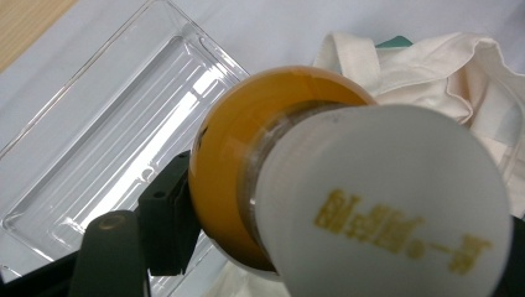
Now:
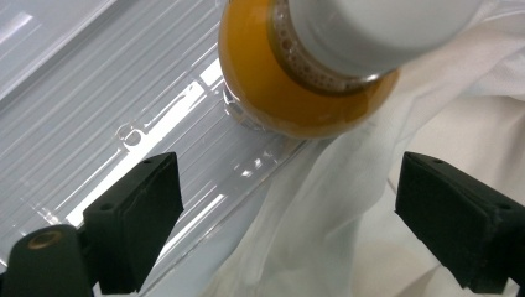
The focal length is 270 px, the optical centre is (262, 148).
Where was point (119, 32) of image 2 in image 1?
[135, 104]
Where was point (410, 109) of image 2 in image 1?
hidden
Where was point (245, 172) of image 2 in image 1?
hidden
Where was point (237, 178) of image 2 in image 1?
hidden
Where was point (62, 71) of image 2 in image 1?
[97, 137]
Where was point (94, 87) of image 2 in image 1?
[121, 145]
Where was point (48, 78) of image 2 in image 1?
[88, 143]
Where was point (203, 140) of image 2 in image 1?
hidden
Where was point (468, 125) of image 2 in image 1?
hidden
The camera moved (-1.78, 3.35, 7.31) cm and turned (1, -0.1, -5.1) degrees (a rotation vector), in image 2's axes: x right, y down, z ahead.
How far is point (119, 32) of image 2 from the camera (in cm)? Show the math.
Same point in image 1: (135, 104)
Lens distortion: small
Corrected for the turn = (135, 104) rotated by (-1, 0.1, 5.1) degrees = (140, 98)
Parallax in y = 98 − 32 = 66 px
Pixels from centre = 98 − 148 = -50 px
Depth = (focal length × move down − pixels from centre × move ahead) ÷ parallax = (270 × 3.35 − (-50) × 7.31) ÷ 66 = (904.5 − (-365.5)) ÷ 66 = 1270 ÷ 66 = 19.2 cm
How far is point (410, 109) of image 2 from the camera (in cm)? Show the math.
Same point in image 1: hidden, so can't triangulate
Depth ≈ 15.0 cm
